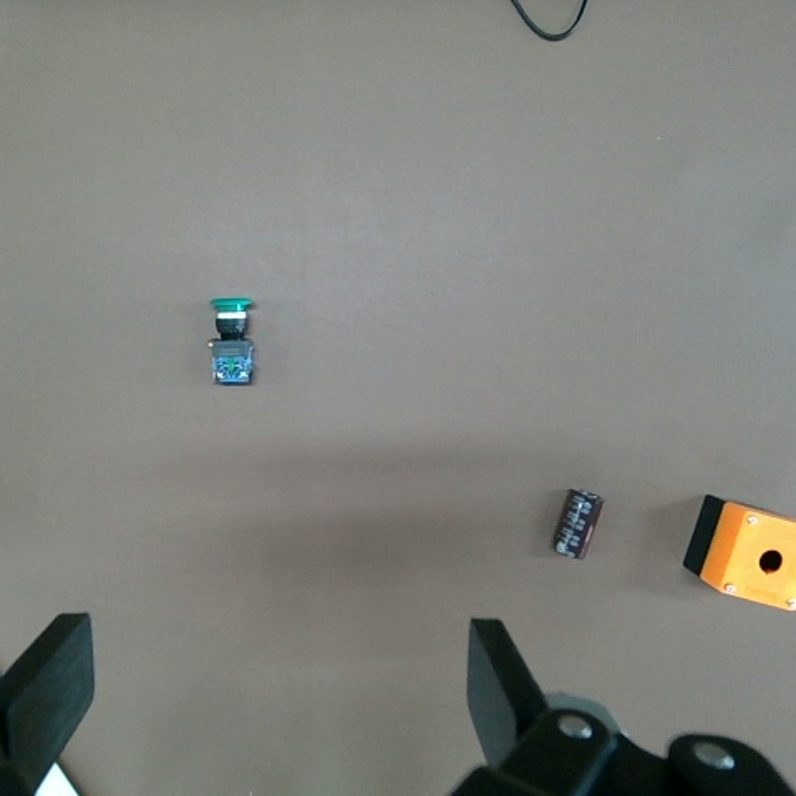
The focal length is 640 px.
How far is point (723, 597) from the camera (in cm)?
63.3
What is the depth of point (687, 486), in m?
0.622
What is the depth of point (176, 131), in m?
0.595
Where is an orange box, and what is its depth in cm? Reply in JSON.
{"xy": [753, 554], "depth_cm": 56.7}
